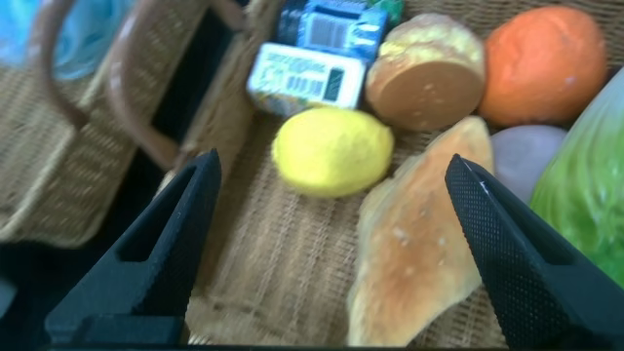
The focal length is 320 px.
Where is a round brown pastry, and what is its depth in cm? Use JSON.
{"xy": [425, 79], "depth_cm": 19.4}
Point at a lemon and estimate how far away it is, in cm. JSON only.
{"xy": [332, 142], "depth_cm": 19.2}
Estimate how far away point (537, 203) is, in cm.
15.2
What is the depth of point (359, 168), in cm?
19.4
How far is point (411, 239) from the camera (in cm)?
17.8
